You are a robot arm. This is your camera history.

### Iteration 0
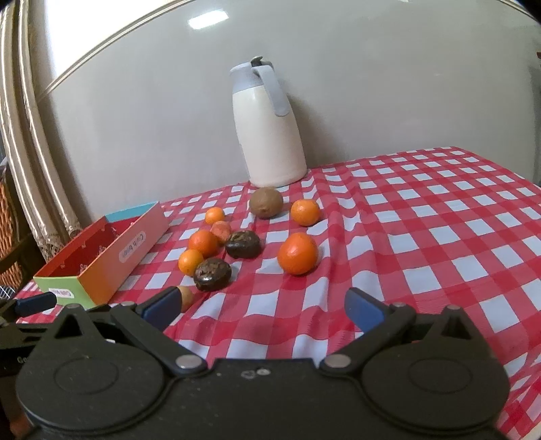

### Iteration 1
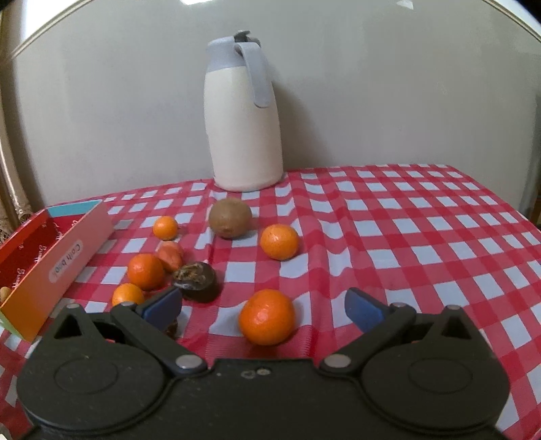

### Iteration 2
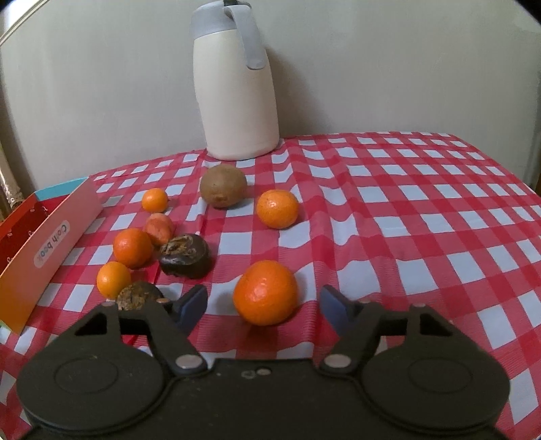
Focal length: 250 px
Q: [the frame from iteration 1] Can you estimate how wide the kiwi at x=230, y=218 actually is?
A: Best guess: 5.2 cm.
